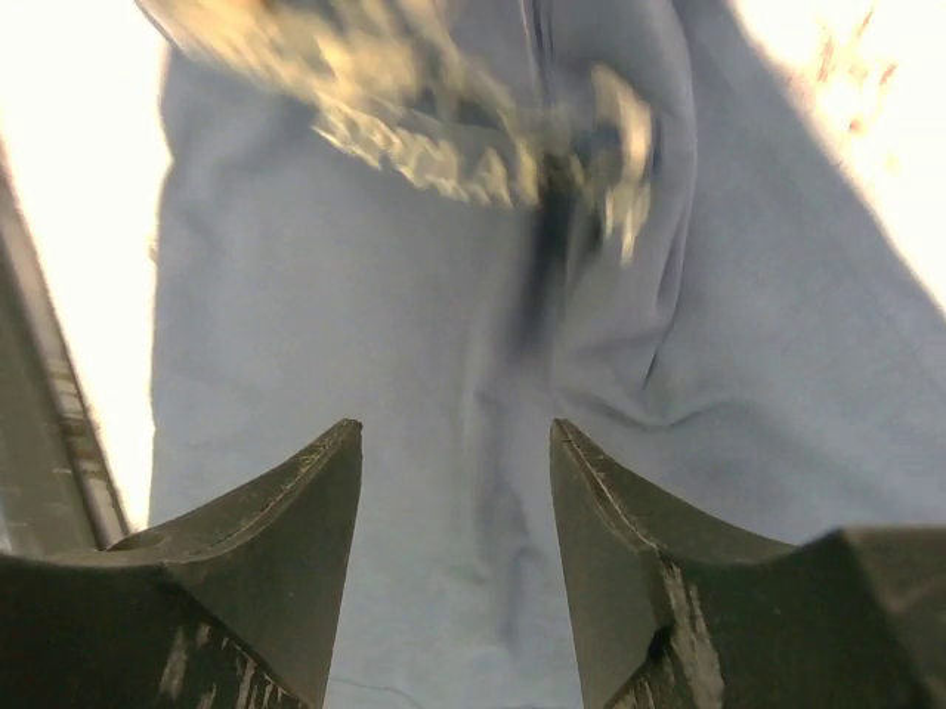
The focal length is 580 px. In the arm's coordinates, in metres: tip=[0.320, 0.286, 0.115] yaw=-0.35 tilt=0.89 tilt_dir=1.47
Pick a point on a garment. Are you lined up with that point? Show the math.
Garment: pixel (711, 309)
Going straight down, the gripper lands at: (529, 400)
Gap right in the image ≈ 0.070 m
Gap up in the image ≈ 0.035 m
Image right, in the arm's axes = (cos(yaw), sin(yaw)) = (cos(-0.35), sin(-0.35)) = (0.939, -0.343)
Image up, in the arm's axes = (-sin(yaw), cos(yaw)) = (0.343, 0.939)
Move = gap right × image right + gap up × image up = 0.070 × (0.939, -0.343) + 0.035 × (0.343, 0.939) = (0.078, 0.009) m
New position = tip + move = (0.320, 0.286) + (0.078, 0.009) = (0.398, 0.295) m
Distance to move = √(0.078² + 0.009²) = 0.079 m
Lined up (within 0.02 m)? 0.079 ≥ 0.02, so no
